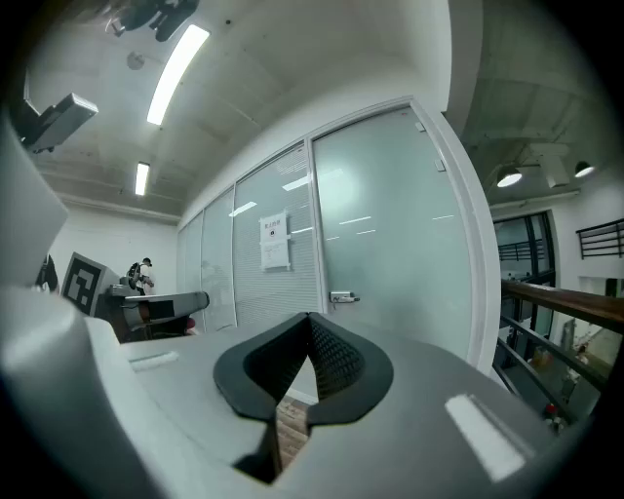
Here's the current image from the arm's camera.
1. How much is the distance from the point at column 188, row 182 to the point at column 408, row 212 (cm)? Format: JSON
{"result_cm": 397.1}
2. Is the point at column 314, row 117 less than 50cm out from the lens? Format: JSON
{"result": false}
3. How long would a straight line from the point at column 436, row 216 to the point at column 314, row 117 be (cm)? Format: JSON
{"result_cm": 116.2}
